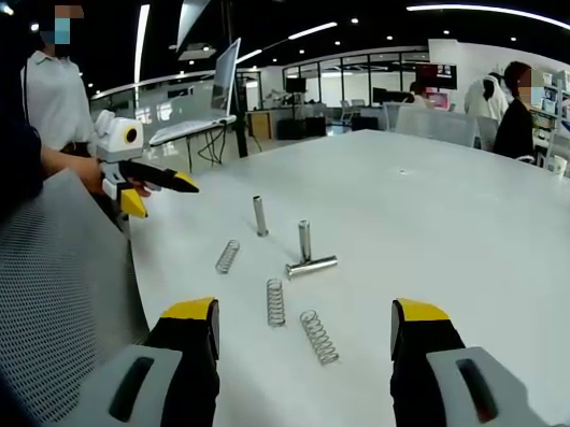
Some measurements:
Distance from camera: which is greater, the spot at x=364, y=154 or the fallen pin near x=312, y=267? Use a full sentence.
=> Comparing how far the spot at x=364, y=154 and the fallen pin near x=312, y=267 are from the camera, the farther is the spot at x=364, y=154.
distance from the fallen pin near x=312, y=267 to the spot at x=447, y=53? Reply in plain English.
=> Straight-line distance, the fallen pin near x=312, y=267 to the spot at x=447, y=53: 532.3 centimeters.
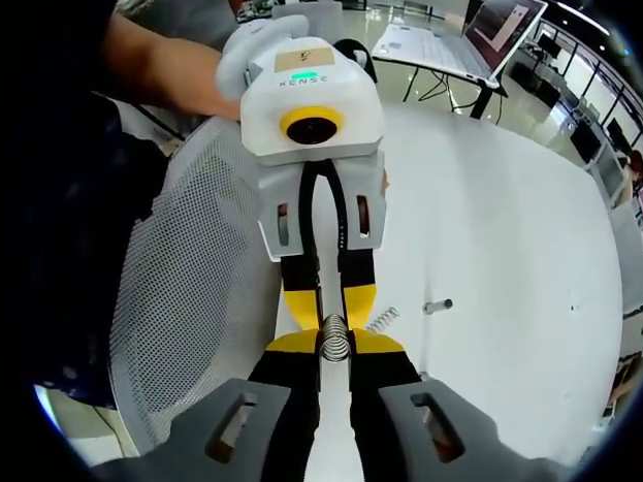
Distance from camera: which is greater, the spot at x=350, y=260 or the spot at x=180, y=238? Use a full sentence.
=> Comparing how far the spot at x=350, y=260 and the spot at x=180, y=238 are from the camera, the farther is the spot at x=180, y=238.
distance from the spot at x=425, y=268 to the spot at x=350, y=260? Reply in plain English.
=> Straight-line distance, the spot at x=425, y=268 to the spot at x=350, y=260: 19.2 centimeters.
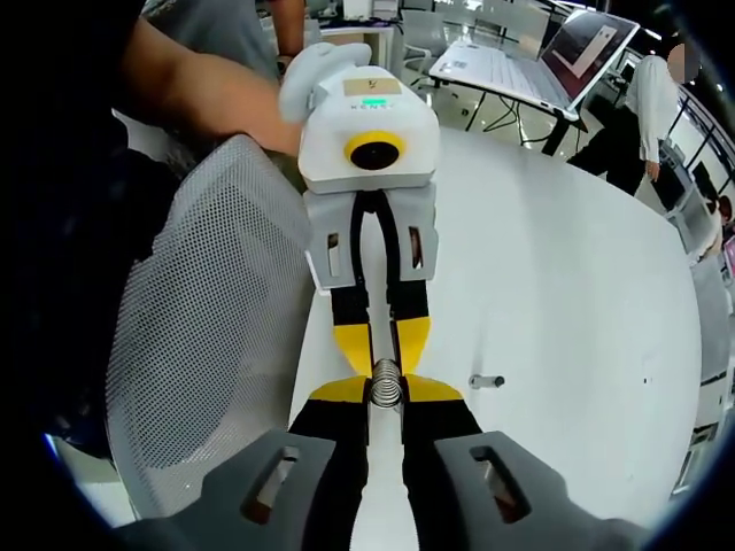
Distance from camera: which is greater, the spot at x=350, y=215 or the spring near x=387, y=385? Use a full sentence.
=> Comparing how far the spot at x=350, y=215 and the spring near x=387, y=385 are from the camera, the farther is the spot at x=350, y=215.
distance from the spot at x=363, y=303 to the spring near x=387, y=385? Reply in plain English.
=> Straight-line distance, the spot at x=363, y=303 to the spring near x=387, y=385: 5.4 centimeters.
